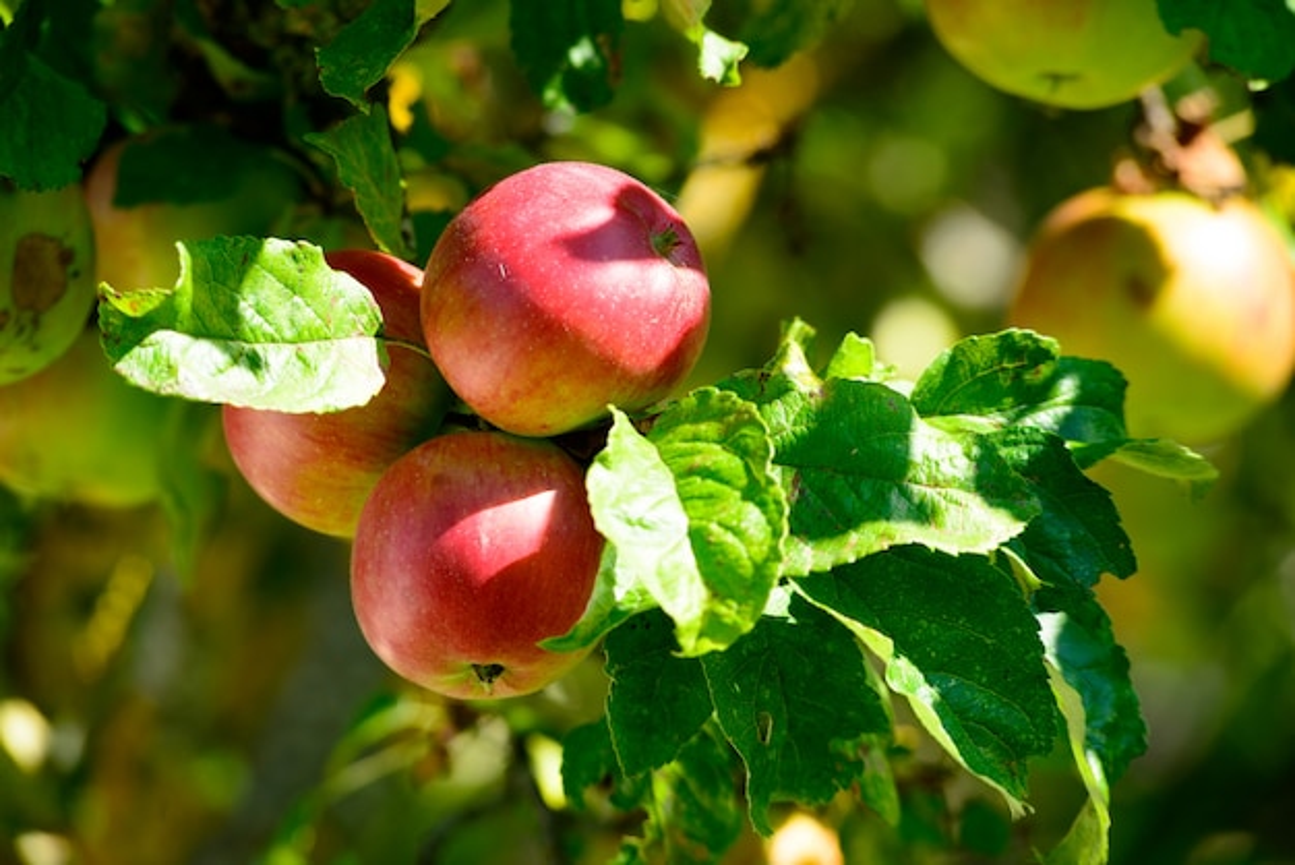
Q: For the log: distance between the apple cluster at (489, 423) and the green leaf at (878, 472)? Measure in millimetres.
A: Looks like 111 mm.
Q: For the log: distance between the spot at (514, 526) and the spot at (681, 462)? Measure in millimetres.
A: Looks like 49 mm.
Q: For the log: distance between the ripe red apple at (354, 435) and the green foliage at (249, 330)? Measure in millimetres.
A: Looks like 62 mm.
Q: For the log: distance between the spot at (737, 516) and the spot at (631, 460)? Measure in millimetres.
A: Looks like 29 mm.
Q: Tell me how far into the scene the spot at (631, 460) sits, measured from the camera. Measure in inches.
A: It's roughly 22.4 in from the lens.
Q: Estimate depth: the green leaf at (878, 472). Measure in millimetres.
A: Around 596 mm.
